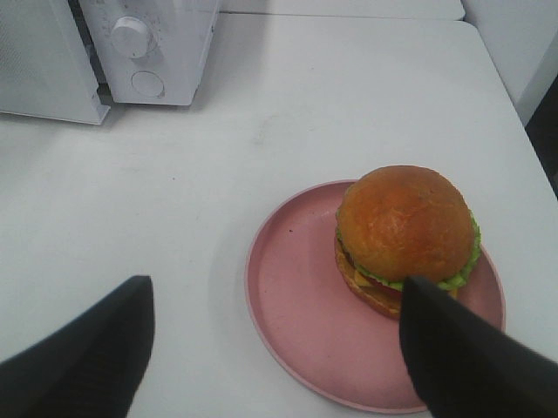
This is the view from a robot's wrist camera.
Q1. The spot at 270,148 and the spot at 313,74: which of them is farther from the lens?
A: the spot at 270,148
B: the spot at 313,74
A1. B: the spot at 313,74

Q2. Could you estimate how far the spot at 15,300 is from the camera?
A: 37.2cm
B: 80.6cm
C: 8.0cm
D: 17.2cm
A2. A: 37.2cm

Q3. Distance, the spot at 238,80 to the spot at 279,165?
A: 16.3cm
B: 8.5cm
A3. A: 16.3cm

Q4. What's the distance to the spot at 279,165 from the camera position?
A: 26.3cm
B: 47.6cm
A4. B: 47.6cm

Q5. What depth does the camera see the spot at 238,80 at?
A: 57.5cm
B: 37.4cm
A5. A: 57.5cm

Q6. For this image, determine the depth of the spot at 347,220.
A: 20.9cm
B: 32.5cm
A6. B: 32.5cm

